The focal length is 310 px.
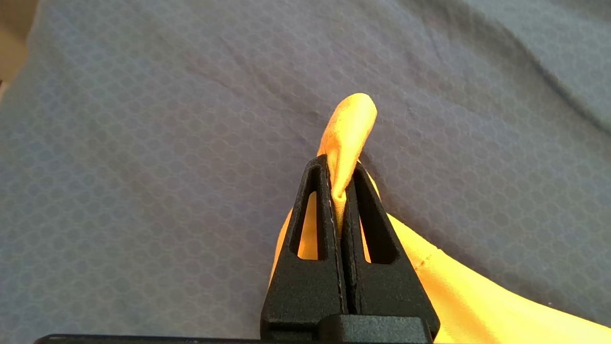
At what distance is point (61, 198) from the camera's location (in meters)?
0.153

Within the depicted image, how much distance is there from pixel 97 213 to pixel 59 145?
4.3 cm

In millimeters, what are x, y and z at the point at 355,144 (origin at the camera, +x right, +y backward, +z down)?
(18, -115, -12)

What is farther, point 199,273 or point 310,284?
point 199,273

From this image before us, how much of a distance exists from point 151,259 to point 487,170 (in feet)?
0.555

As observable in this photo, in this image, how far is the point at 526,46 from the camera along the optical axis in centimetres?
16.9

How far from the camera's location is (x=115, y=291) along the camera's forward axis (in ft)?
0.467

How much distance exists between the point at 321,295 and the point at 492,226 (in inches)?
4.44

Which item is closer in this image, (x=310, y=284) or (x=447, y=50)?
(x=310, y=284)

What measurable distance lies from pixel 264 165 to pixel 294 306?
0.306ft

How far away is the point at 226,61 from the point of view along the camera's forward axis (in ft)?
0.556

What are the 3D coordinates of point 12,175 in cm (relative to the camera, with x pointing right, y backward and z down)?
(-15.0, -15.6, 0.0)

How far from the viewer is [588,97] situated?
16.1cm

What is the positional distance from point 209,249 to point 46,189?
90mm

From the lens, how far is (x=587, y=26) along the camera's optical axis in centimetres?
17.0

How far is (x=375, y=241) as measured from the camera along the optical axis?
96 mm

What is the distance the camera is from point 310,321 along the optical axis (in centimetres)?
6.9

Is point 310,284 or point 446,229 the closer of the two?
point 310,284

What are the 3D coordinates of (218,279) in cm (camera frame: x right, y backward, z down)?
(-4.0, -14.3, 4.8)

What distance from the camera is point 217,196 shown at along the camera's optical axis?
0.498 feet

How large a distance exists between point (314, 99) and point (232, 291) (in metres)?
0.103
